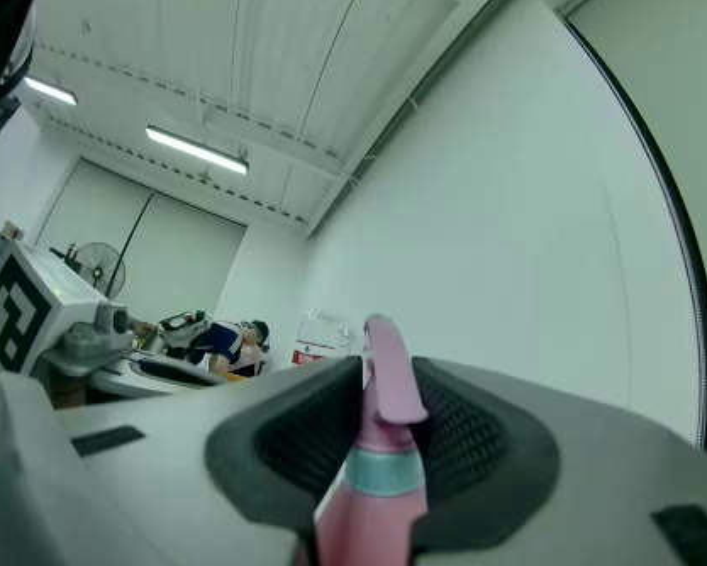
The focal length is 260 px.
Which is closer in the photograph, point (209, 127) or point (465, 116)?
point (465, 116)

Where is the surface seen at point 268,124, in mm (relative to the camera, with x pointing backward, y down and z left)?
(-2110, -1460, 852)

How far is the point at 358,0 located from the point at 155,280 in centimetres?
432.0

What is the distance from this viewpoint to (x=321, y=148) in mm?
2296

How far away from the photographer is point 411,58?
1180 millimetres

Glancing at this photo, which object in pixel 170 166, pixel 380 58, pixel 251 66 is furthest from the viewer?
pixel 170 166

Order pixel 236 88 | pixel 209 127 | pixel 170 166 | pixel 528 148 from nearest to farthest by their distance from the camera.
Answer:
1. pixel 528 148
2. pixel 236 88
3. pixel 209 127
4. pixel 170 166

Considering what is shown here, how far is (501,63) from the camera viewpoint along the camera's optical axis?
25.41 inches

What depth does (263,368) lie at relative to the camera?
11.502ft

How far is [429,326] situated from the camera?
2.359 ft

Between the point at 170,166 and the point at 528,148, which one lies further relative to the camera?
the point at 170,166

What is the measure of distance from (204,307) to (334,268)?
2719 mm

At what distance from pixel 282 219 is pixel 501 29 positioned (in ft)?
12.911

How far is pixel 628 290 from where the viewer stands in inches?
10.09

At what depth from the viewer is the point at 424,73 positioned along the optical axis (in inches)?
44.00

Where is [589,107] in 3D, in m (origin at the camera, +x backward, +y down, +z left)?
(-0.326, -0.362, -0.504)

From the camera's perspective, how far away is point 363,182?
84.08 inches

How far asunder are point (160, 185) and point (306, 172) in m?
2.810

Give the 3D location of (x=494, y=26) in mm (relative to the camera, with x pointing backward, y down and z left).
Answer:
(-724, -1214, -644)

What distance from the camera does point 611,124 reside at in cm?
28.2

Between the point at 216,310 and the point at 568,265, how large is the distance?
13.365ft

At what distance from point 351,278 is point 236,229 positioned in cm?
325.2
